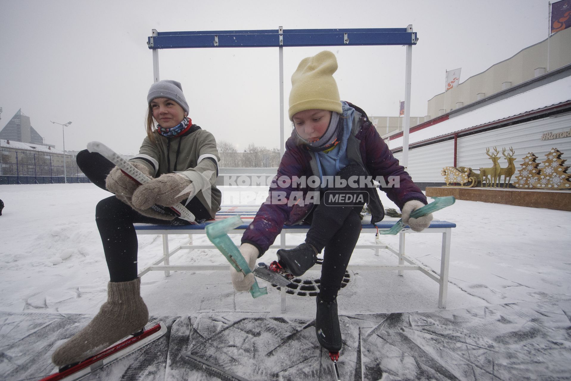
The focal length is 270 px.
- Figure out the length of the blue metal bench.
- approximately 145.8 cm
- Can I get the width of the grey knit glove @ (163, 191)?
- approximately 10.4 cm
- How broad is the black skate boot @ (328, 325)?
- approximately 8.5 cm
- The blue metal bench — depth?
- approximately 119.3 cm
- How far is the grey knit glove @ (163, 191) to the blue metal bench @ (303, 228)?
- approximately 59.3 cm
